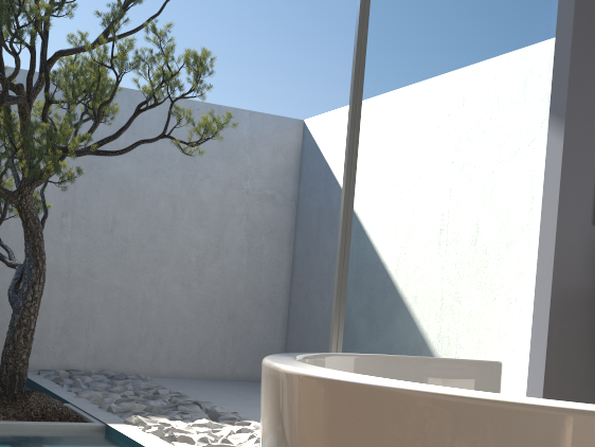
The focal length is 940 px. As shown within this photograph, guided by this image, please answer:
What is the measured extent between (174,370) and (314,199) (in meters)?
2.21

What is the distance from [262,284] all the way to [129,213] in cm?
155

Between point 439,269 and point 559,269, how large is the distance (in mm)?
501

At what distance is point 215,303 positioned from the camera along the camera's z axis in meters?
9.41

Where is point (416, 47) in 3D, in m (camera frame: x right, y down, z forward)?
(0.45, -0.66, 3.59)

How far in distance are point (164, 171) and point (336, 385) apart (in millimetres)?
8449

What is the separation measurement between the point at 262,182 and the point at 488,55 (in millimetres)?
6073

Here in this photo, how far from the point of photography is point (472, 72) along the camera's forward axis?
3694 mm

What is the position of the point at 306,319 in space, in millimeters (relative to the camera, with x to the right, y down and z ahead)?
(90, 961, 9348)

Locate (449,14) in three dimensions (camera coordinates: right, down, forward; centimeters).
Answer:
(58, -79, 366)

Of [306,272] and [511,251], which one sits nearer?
[511,251]

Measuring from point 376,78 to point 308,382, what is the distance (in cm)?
263

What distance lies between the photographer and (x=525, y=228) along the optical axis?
12.4 ft

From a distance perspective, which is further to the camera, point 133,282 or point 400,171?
point 133,282

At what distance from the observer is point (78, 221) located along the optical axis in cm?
887

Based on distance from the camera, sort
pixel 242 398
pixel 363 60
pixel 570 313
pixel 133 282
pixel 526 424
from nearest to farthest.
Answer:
pixel 526 424
pixel 363 60
pixel 570 313
pixel 242 398
pixel 133 282

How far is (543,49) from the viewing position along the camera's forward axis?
3852 millimetres

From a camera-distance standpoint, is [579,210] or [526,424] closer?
[526,424]

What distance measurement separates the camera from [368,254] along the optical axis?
346 cm

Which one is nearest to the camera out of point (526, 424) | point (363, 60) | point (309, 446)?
point (526, 424)

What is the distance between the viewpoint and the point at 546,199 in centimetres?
377

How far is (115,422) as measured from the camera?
5649 millimetres

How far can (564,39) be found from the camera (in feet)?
12.5
